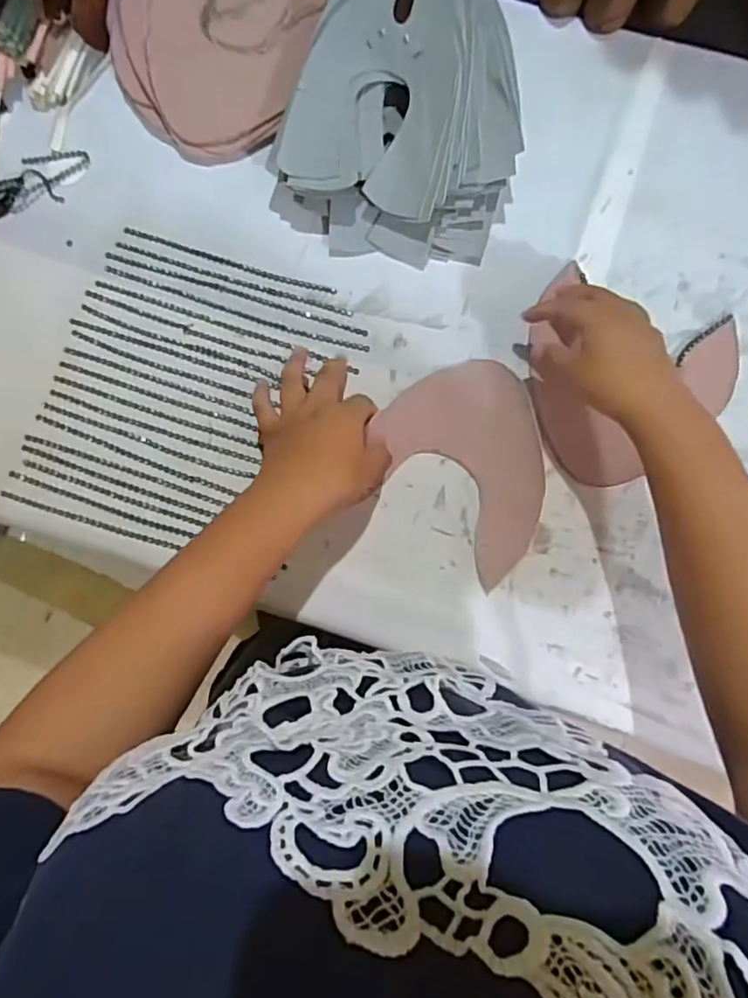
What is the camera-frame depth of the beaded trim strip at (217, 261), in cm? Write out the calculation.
Edges: (124, 232), (331, 293)
True span across the view ≈ 18.6 cm
Apparent span = √((331 - 124)² + (293 - 232)²) = 216 px
Focal length ≈ 590 px
Distance = focal length · true span / apparent span = 590 · 18.6 / 216 = 50.8 cm
